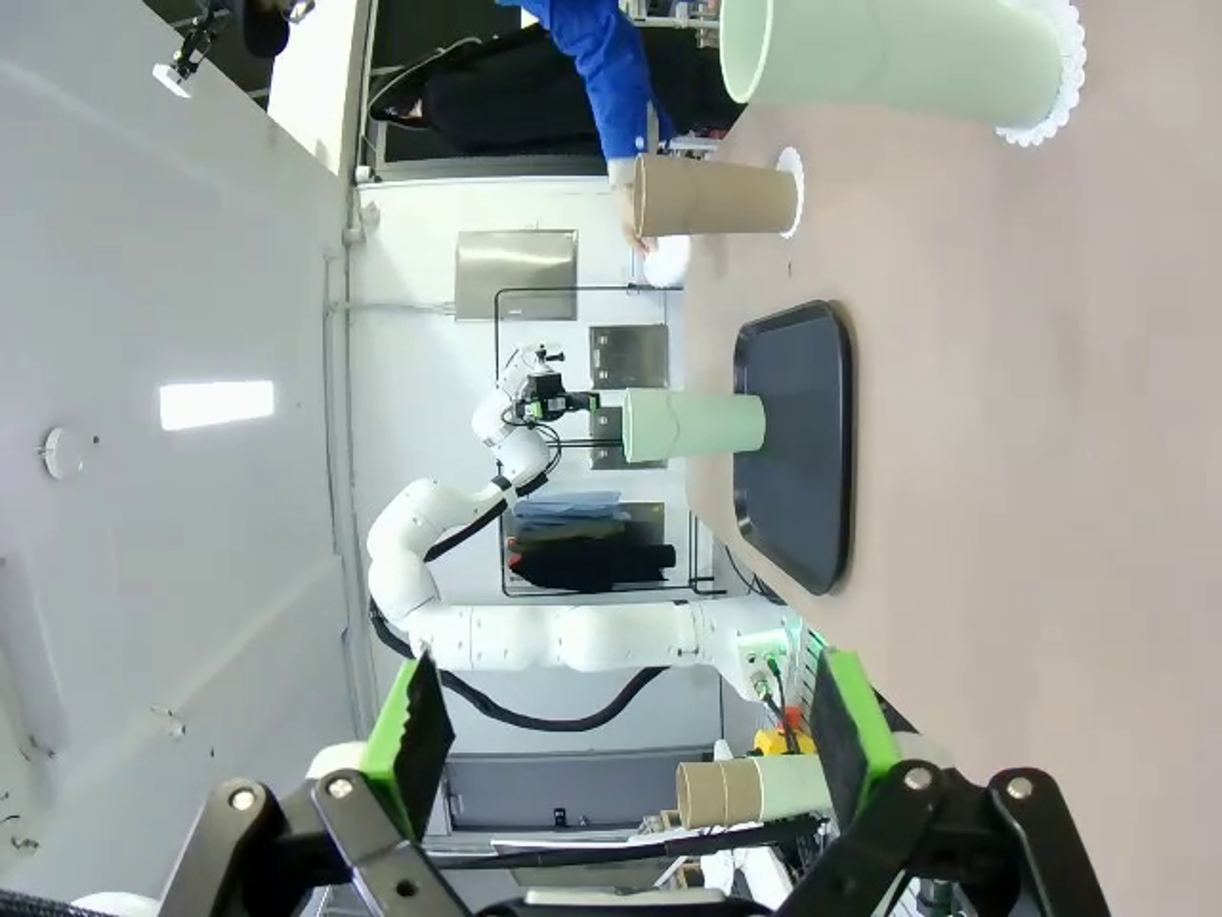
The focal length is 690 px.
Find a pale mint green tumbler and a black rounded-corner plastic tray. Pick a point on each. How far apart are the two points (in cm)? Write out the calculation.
Pale mint green tumbler: at (669, 425), depth ≈ 76.3 cm
Black rounded-corner plastic tray: at (791, 354), depth ≈ 67.2 cm
Difference in the image plane ≈ 13.4 cm
Depth difference = 76.3 - 67.2 = 9.1 cm
Straight-line distance = sqrt(difference in the image plane^2 + depth difference^2) = sqrt(13.4^2 + 9.1^2) = 16.2 cm
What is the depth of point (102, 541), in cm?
172.3
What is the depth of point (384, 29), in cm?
380.2
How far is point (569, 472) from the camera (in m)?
4.334
